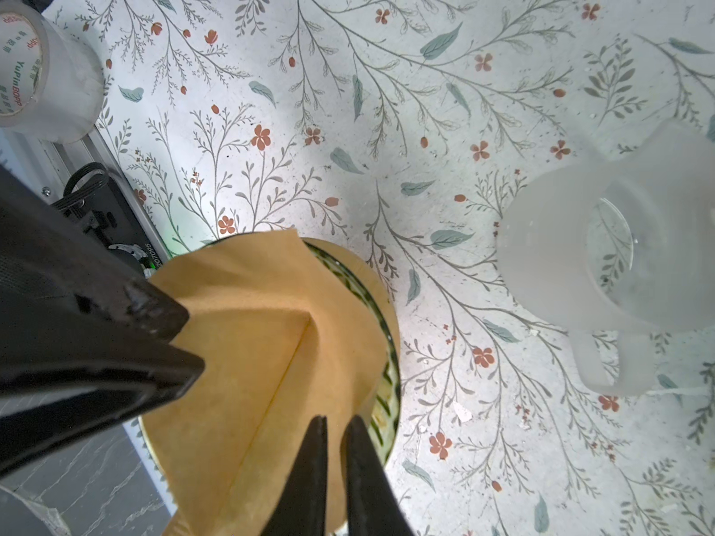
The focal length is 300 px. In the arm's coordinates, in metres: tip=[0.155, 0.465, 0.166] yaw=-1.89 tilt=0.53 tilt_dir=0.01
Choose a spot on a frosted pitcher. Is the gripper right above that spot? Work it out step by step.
Frosted pitcher: at (639, 259)
Where the gripper would land: (334, 433)
Offset right in the image ≈ 0.190 m
Offset up in the image ≈ 0.054 m
Image right, in the arm's axes = (cos(yaw), sin(yaw)) = (cos(-1.89), sin(-1.89)) = (-0.314, -0.949)
Image up, in the arm's axes = (-sin(yaw), cos(yaw)) = (0.949, -0.314)
Move = offset right * image right + offset up * image up = 0.190 * (-0.314, -0.949) + 0.054 * (0.949, -0.314) = (-0.008, -0.197) m
Goal = tip + move = (0.155, 0.465) + (-0.008, -0.197) = (0.147, 0.268) m
Length of the move = sqrt((-0.008)^2 + (-0.197)^2) = 0.197 m
Lined up (within 0.02 m)? 0.197 >= 0.02, so no
